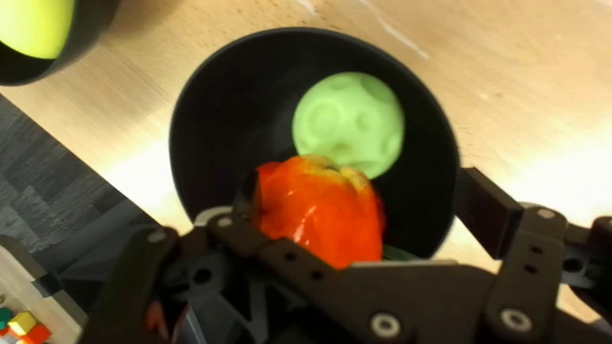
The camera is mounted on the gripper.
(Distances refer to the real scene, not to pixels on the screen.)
What's the spatial distance between pixel (537,166) and pixel (552,41)?
approx 7.3 centimetres

what depth is pixel (156,304) at
It's about 8.4 centimetres away.

How far is pixel (552,41) from where the picture was taken?
The camera is 19.6 centimetres from pixel (552,41).

What depth would a depth sensor at the camera report for pixel (572,122)?
It's 20.5 centimetres away.

is pixel (155,31) more distant from the lens than pixel (537,166)
Return a boolean.
true

how far is pixel (156,304) from pixel (32,146) in real life
Somewhere around 177.1 centimetres.

